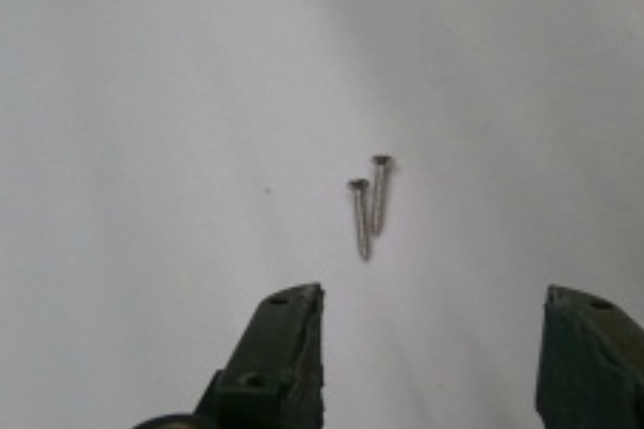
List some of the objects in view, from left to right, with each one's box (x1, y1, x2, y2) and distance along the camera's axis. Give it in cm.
1. silver metal screw: [349, 179, 369, 261], 18.6 cm
2. silver metal screw: [372, 156, 394, 236], 18.9 cm

